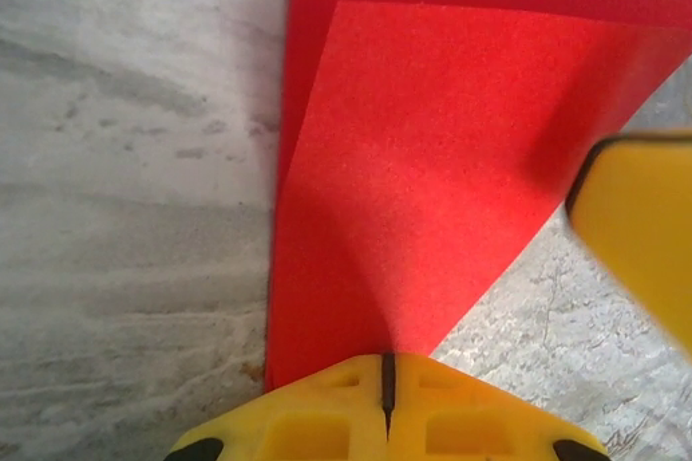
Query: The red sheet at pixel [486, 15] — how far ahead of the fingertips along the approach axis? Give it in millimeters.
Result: 21 millimeters or so.
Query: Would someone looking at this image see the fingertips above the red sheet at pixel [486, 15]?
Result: No.
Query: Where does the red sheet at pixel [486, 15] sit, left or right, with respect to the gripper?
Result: Pretty sure it's right.
